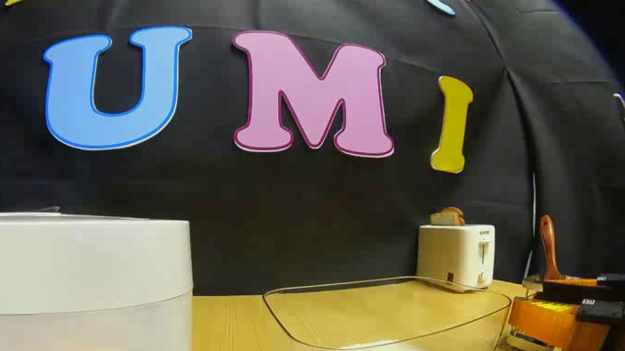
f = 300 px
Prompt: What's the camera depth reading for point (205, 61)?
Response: It's roughly 20.5 inches from the lens.

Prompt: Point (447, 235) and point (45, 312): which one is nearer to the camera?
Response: That would be point (45, 312).

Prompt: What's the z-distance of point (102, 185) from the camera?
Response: Depth: 17.6 inches.

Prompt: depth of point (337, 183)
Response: That's 24.1 inches.

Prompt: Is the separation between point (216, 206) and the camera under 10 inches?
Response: No.

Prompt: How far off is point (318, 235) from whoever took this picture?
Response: Point (318, 235) sits about 23.8 inches away.

